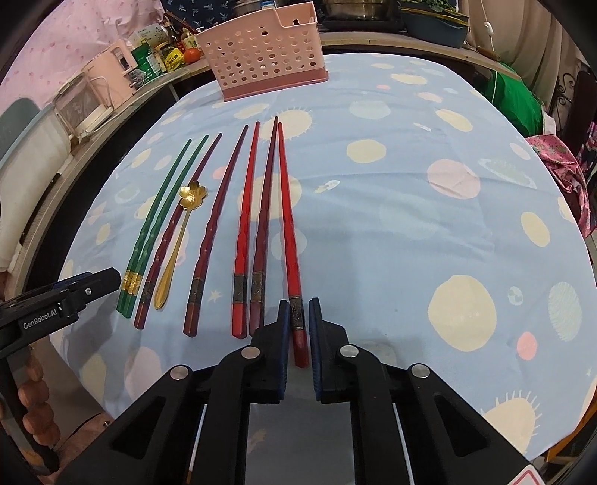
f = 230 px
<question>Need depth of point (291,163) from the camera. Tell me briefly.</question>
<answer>The photo places point (291,163) at a depth of 0.19 m.</answer>
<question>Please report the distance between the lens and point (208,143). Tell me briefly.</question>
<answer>Along the camera's viewing axis, point (208,143) is 0.25 m out.</answer>
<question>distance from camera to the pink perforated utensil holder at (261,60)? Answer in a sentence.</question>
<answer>The distance from the camera to the pink perforated utensil holder at (261,60) comes out to 0.26 m.</answer>
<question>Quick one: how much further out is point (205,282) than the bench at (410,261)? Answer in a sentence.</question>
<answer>The range offset of point (205,282) beyond the bench at (410,261) is 0.02 m.</answer>
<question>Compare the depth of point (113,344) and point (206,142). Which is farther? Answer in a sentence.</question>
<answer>Of the two, point (113,344) and point (206,142), the farther is point (206,142).</answer>
